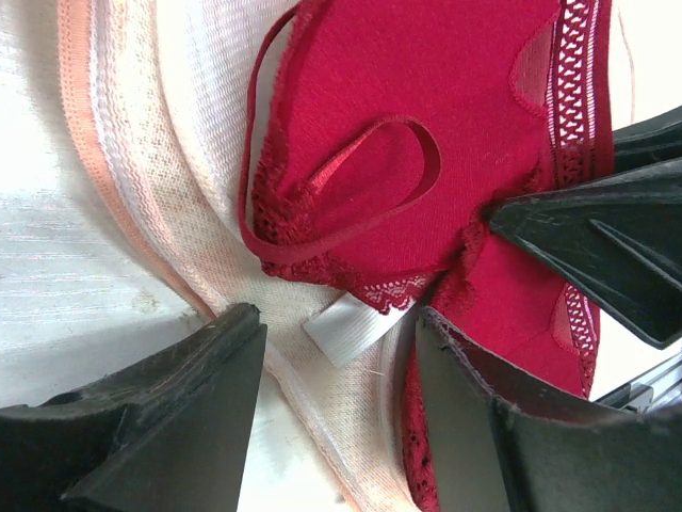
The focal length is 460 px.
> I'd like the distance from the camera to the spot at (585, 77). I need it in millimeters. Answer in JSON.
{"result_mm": 160}
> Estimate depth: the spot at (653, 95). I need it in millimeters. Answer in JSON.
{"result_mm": 332}
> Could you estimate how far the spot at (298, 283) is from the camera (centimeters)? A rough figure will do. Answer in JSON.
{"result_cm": 16}
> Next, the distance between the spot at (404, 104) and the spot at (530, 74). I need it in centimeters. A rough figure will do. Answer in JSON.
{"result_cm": 5}
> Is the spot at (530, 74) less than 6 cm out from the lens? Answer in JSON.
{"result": false}
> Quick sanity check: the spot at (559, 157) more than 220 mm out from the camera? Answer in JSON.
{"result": false}
